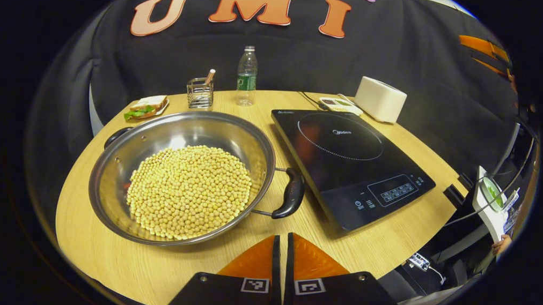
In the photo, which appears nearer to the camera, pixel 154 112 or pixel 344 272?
pixel 344 272

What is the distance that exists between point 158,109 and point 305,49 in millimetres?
688

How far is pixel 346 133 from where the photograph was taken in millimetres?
345

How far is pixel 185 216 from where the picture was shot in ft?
0.613

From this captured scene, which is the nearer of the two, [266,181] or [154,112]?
[266,181]

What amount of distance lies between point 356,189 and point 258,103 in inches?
18.20

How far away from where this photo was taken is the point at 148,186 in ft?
0.715

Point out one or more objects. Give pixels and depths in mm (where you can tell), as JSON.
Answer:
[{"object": "water bottle", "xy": [246, 76]}, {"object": "pot", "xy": [182, 175], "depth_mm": 248}, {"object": "induction cooktop", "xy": [349, 164], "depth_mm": 259}, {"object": "black grip", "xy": [290, 194]}, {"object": "sandwich plate", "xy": [145, 108], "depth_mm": 406}, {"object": "wire holder", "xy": [199, 93]}]

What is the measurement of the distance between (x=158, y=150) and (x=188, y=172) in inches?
3.89

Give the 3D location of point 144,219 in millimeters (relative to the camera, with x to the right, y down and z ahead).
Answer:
(-172, 100, 165)

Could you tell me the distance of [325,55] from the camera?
69.4cm

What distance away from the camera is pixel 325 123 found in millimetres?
374

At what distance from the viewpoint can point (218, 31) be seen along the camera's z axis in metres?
0.535

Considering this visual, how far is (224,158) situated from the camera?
0.936 ft

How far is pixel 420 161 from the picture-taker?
0.373m

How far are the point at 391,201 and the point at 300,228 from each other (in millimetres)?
141

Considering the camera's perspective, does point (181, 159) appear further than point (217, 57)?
No

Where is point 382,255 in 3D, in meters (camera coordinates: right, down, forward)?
(0.157, 0.168, 0.163)
